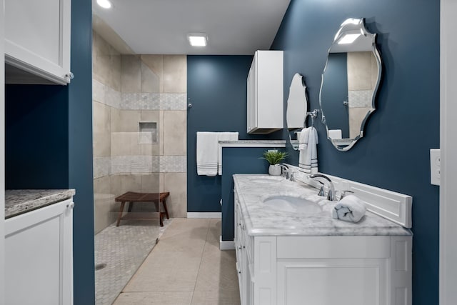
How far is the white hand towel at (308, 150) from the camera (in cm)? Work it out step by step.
Opposite edges: (308, 127), (308, 173)
True span ≈ 34.2 cm
Apparent span = 173 - 127 = 46 px
Focal length ≈ 240 px
Distance = focal length × true span / apparent span = 240 × 34.2 / 46 = 178.4 cm
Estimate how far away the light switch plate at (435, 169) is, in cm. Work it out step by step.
Opposite edges: (435, 148), (435, 185)
True span ≈ 11.9 cm
Apparent span = 185 - 148 = 37 px
Distance = focal length × true span / apparent span = 240 × 11.9 / 37 = 77.2 cm
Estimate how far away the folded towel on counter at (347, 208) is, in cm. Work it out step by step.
Opposite edges: (332, 208), (366, 208)
True span ≈ 13.5 cm
Apparent span = 366 - 332 = 34 px
Distance = focal length × true span / apparent span = 240 × 13.5 / 34 = 95.3 cm
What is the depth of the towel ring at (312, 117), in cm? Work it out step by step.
Opposite edges: (317, 109), (310, 125)
True span ≈ 14.2 cm
Apparent span = √((317 - 310)² + (125 - 109)²) = 17 px
Distance = focal length × true span / apparent span = 240 × 14.2 / 17 = 200.5 cm
